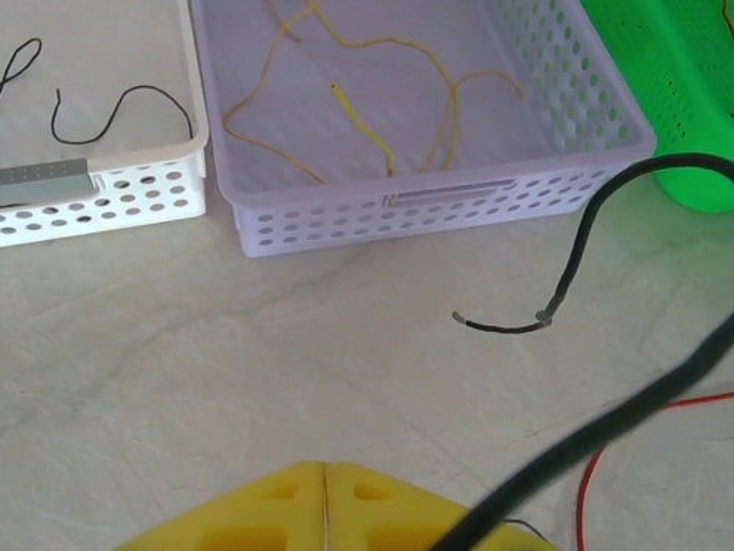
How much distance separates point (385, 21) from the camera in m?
0.480

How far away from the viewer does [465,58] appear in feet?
1.551

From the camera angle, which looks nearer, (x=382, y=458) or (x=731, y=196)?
(x=382, y=458)

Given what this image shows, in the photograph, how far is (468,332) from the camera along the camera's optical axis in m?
0.368

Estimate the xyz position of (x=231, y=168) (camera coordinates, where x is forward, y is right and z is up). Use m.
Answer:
(0.395, -0.093, 0.074)

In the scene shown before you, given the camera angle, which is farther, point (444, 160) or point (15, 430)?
point (444, 160)

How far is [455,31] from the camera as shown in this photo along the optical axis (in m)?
0.486

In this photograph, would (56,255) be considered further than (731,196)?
No

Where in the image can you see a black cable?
[693, 372]

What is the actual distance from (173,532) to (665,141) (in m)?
0.415

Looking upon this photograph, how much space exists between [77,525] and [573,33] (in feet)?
1.385

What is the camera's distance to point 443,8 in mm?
496

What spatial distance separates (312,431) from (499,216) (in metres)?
0.186

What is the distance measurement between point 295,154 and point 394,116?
83mm

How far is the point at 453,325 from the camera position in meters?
0.368

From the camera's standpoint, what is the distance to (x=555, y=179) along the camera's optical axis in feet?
1.188

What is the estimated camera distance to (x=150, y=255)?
0.359 metres

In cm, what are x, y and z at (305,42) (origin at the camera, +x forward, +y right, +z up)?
(45.8, -4.9, 18.5)
